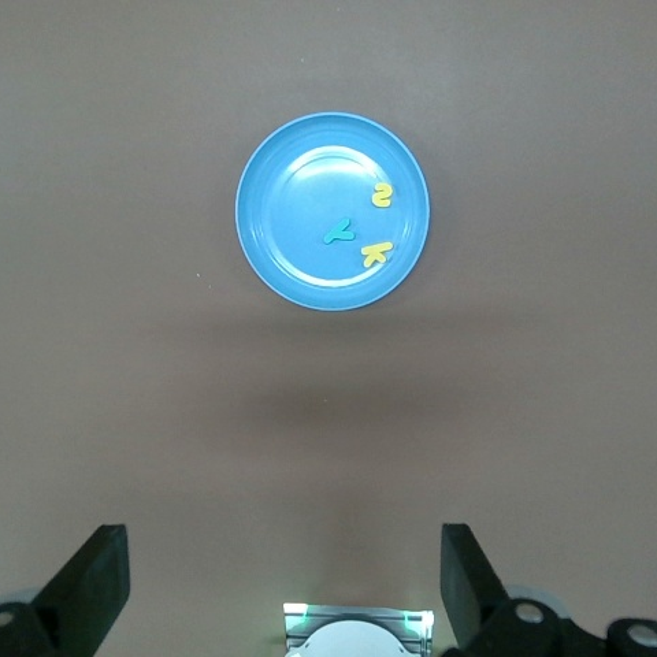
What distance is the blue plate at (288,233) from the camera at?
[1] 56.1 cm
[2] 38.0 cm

[1]

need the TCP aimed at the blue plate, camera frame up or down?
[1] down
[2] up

[2]

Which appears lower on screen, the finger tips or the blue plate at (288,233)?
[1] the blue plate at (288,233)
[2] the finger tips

[2]

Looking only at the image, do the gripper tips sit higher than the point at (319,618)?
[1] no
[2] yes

[2]

